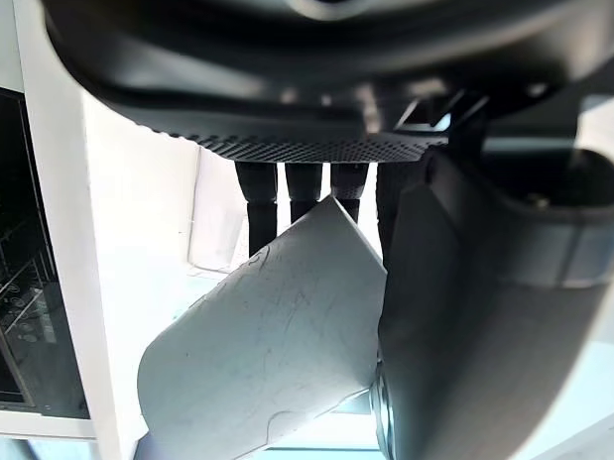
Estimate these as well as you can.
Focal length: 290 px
1. Does the spot at pixel (37, 98) or the spot at pixel (415, 214) sit farther from the camera?
(A) the spot at pixel (37, 98)
(B) the spot at pixel (415, 214)
A
2. the spot at pixel (96, 322) further from lens than the spot at pixel (356, 287)
(A) Yes
(B) No
A
3. Please determine how far apart the spot at pixel (568, 299) and the spot at pixel (179, 380) are.
(A) 66 mm
(B) 135 mm
B
